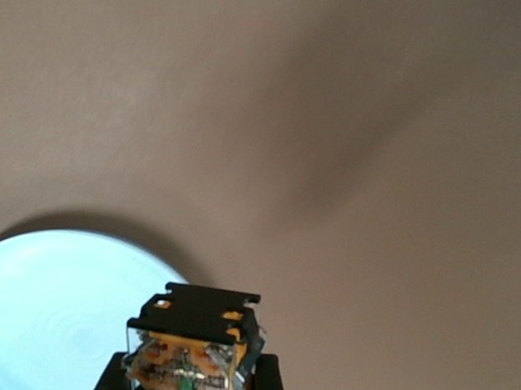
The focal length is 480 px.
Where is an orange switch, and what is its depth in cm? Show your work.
Position in the image: (196, 340)
Edge pixels: (127, 338), (255, 358)
Size in the image = √((255 - 127)² + (358 - 338)²) = 130 px
Actual size ≈ 3.7 cm
Depth = focal length · actual size / size in the image = 480 · 3.7 / 130 = 13.7 cm
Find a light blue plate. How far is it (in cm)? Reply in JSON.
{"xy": [34, 323], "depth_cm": 31.5}
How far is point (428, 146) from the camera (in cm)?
27.0
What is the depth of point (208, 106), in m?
0.265
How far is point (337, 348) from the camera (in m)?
0.325
